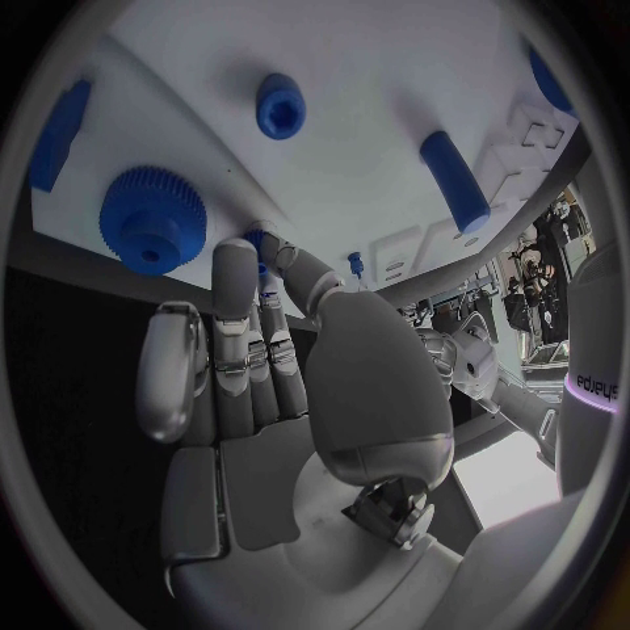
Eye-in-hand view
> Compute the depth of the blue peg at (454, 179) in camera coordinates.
The blue peg at (454, 179) appears at a camera distance of 5 cm.
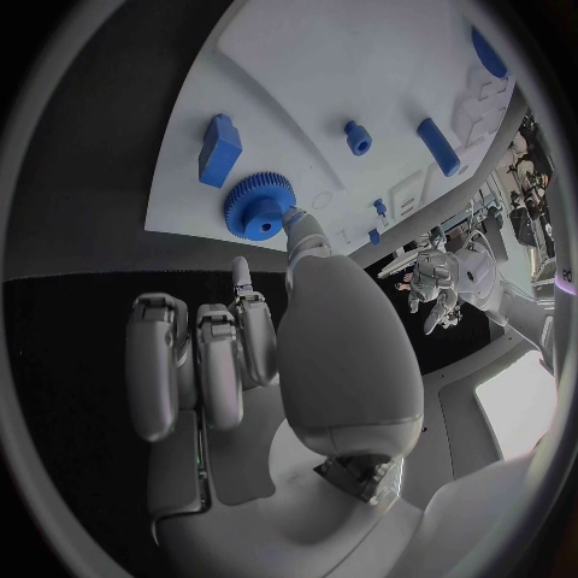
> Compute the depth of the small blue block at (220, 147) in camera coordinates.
The small blue block at (220, 147) appears at a camera distance of 5 cm.
